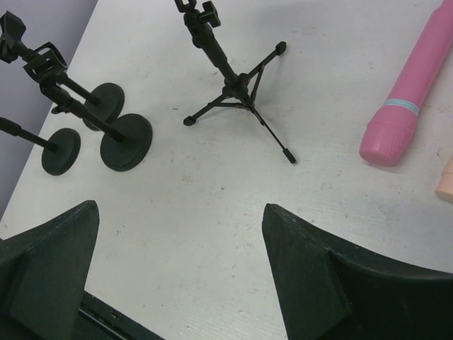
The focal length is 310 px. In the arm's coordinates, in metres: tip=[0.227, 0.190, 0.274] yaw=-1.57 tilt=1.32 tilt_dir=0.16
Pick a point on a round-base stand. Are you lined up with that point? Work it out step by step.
Round-base stand: at (122, 154)
Where the gripper would land if it went straight down: (299, 262)
Gap right in the image: about -0.281 m
Gap up in the image: about 0.203 m
Image right, in the arm's axes = (cos(yaw), sin(yaw)) = (cos(-1.57), sin(-1.57)) = (0.001, -1.000)
Image up, in the arm's axes = (-sin(yaw), cos(yaw)) = (1.000, 0.001)
Move = gap right * image right + gap up * image up = -0.281 * (0.001, -1.000) + 0.203 * (1.000, 0.001) = (0.203, 0.281) m
Goal = tip + move = (0.227, 0.190) + (0.203, 0.281) = (0.430, 0.471) m
Length of the move = sqrt(0.203^2 + 0.281^2) = 0.347 m
Lined up (within 0.02 m)? 0.347 >= 0.02, so no
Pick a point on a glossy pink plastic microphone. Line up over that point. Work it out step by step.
Glossy pink plastic microphone: at (391, 127)
Where the gripper would land if it went straight down: (299, 262)
Gap right in the image: about 0.123 m
Gap up in the image: about 0.129 m
Image right, in the arm's axes = (cos(yaw), sin(yaw)) = (cos(-1.57), sin(-1.57)) = (0.001, -1.000)
Image up, in the arm's axes = (-sin(yaw), cos(yaw)) = (1.000, 0.001)
Move = gap right * image right + gap up * image up = 0.123 * (0.001, -1.000) + 0.129 * (1.000, 0.001) = (0.129, -0.123) m
Goal = tip + move = (0.227, 0.190) + (0.129, -0.123) = (0.356, 0.067) m
Length of the move = sqrt(0.129^2 + (-0.123)^2) = 0.178 m
Lined up before the move (within 0.02 m)? 0.178 >= 0.02, so no
